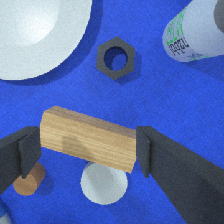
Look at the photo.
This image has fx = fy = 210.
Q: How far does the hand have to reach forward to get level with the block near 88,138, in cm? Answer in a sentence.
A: Moving straight along its axis, the tool tip reaches the level of the block near 88,138 after 4.3 centimeters.
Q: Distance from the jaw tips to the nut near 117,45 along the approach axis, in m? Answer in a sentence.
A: Ignoring sideways offset, the nut near 117,45 is ahead of the fingertips along the gripper's axis by 0.068 meters.
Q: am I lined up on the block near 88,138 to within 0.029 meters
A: Yes.
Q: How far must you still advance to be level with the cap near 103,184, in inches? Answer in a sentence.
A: Along where the gripper points, the separation between its tips and the cap near 103,184 is 2.8 inches.
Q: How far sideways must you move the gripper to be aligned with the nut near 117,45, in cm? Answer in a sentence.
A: The left/right gap between the gripper fingers and the nut near 117,45 measures 2.6 centimeters right.
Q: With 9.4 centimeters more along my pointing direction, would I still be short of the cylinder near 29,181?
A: No.
